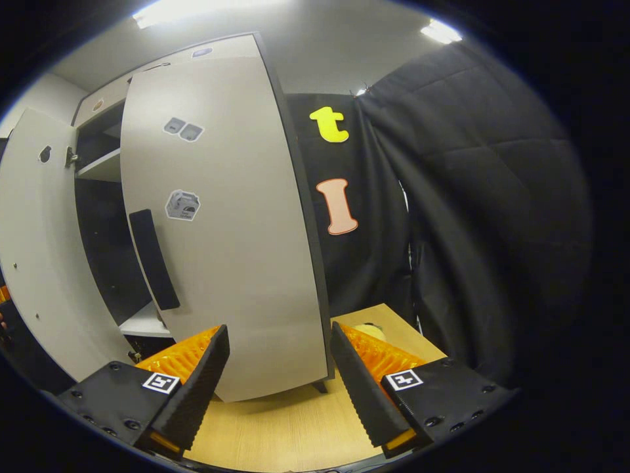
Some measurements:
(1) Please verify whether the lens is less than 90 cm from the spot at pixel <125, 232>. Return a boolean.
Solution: True
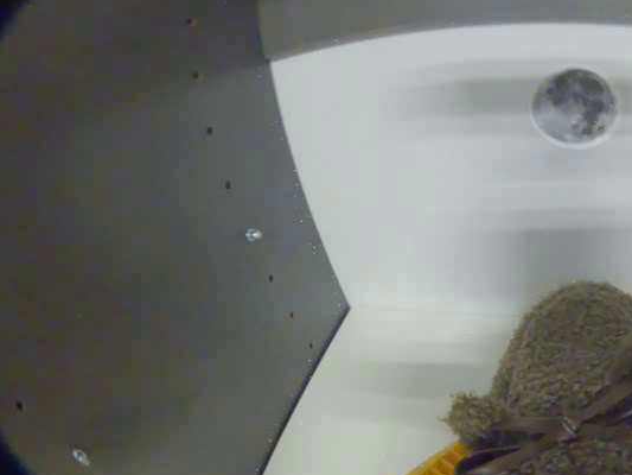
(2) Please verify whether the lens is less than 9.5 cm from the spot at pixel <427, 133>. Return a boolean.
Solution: False
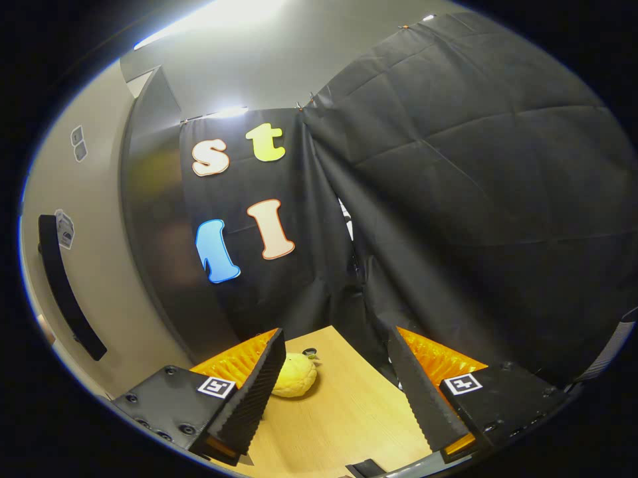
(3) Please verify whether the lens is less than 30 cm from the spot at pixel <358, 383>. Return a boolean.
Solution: False
